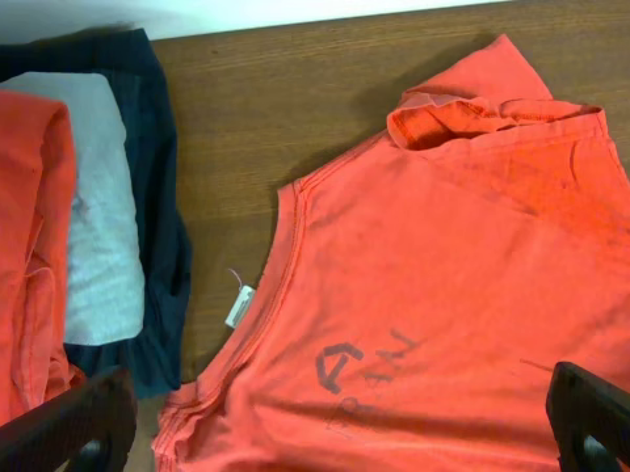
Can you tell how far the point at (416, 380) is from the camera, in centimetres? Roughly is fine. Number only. 32
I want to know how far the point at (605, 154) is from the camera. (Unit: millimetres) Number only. 332
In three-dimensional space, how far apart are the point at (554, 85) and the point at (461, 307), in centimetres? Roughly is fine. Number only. 20
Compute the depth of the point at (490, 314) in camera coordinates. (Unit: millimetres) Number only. 327
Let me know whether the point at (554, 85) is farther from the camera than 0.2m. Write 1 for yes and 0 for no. 1
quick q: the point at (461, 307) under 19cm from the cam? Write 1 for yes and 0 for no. 0
